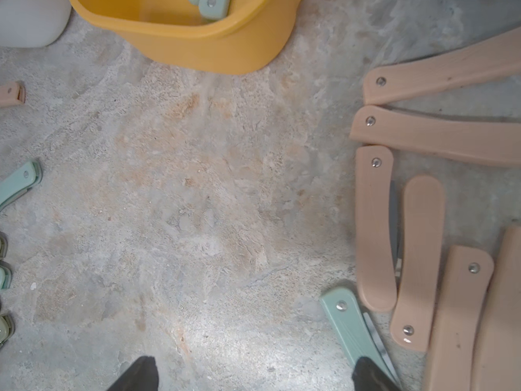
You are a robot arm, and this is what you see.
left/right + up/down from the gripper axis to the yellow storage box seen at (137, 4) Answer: Move the gripper 11 cm left and 14 cm up.
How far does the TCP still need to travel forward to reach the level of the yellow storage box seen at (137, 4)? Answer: Around 23 cm forward.
